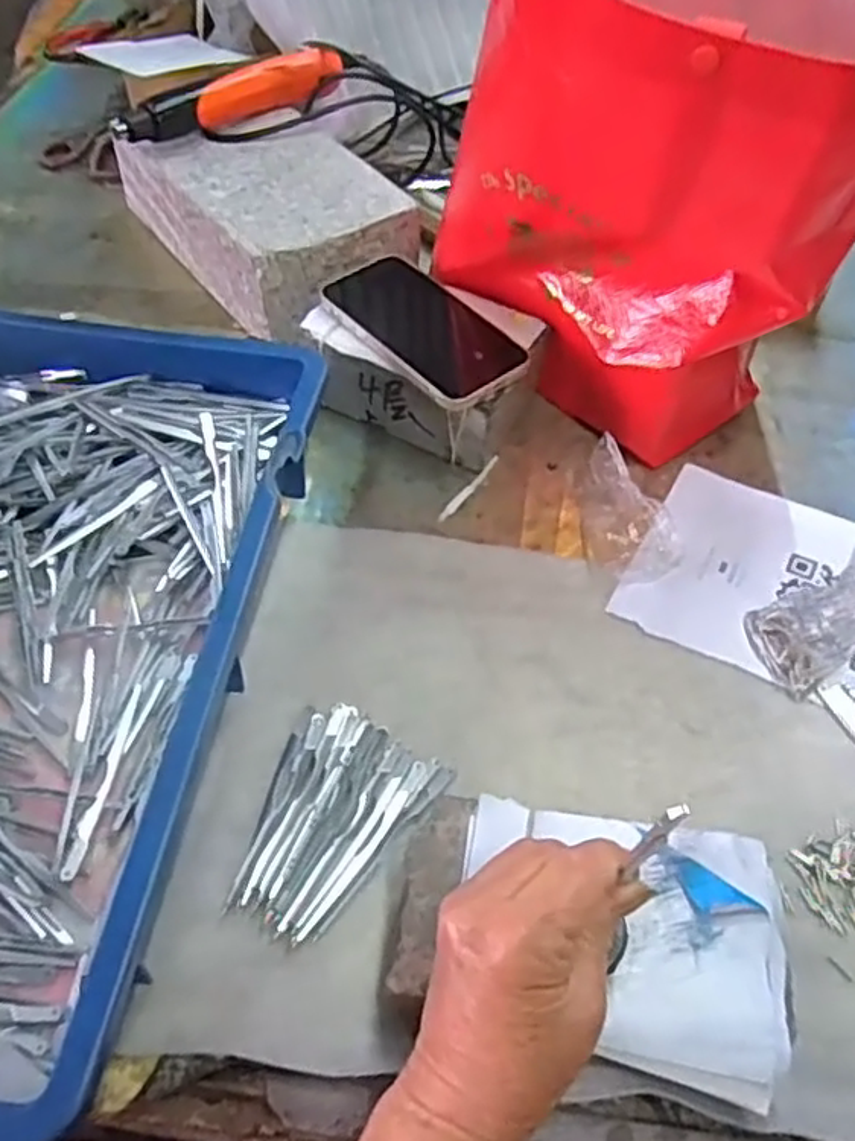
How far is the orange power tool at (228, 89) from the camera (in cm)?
69.8
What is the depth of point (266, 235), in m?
0.667
